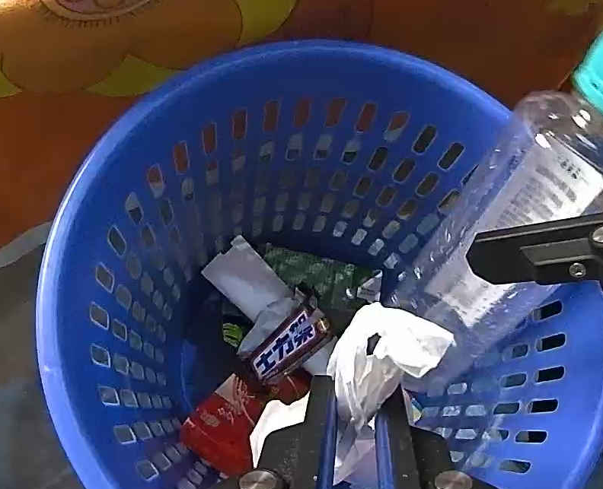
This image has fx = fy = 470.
### Would point 528,388 be farther from the viewpoint than the blue basket seen at 70,280? Reply YES or NO.
YES.

### camera to point 78,463 distance pls
Measure in centimeters.
13.3 centimeters or so.

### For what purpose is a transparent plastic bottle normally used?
It is normally used to hold liquids, such as beverages.

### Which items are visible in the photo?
A blue basket, a clear bottle, assorted wrappers, crumpled white material and gripper parts.

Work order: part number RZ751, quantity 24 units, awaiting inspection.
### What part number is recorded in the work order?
RZ751

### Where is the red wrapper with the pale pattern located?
The red wrapper is inside the blue basket.

